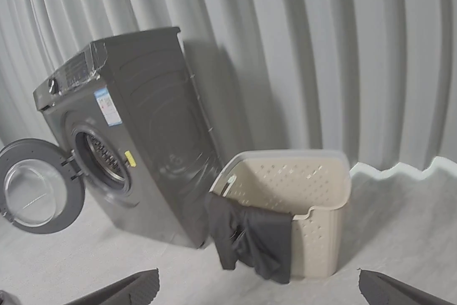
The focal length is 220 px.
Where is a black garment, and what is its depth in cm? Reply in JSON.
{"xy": [252, 235], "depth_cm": 53.5}
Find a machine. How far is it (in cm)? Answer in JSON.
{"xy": [124, 114], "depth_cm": 55.7}
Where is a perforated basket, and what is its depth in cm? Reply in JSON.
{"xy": [308, 184], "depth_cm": 74.4}
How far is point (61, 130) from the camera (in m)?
0.717
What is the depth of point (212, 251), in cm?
86.9
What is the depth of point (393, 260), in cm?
63.1
